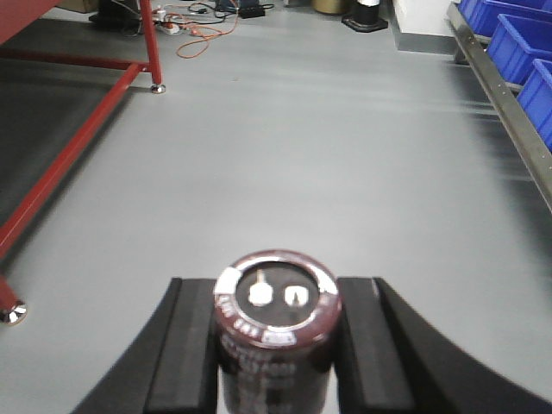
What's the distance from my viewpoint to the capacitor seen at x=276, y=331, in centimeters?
10.8 cm.
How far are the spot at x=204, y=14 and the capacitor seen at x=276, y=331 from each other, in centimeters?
315.5 cm.
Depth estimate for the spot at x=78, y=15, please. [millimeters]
2858 mm.
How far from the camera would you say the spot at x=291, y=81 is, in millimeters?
2364 mm.
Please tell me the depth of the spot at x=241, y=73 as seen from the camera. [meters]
2.397 m.
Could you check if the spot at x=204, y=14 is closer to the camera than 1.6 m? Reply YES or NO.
NO.
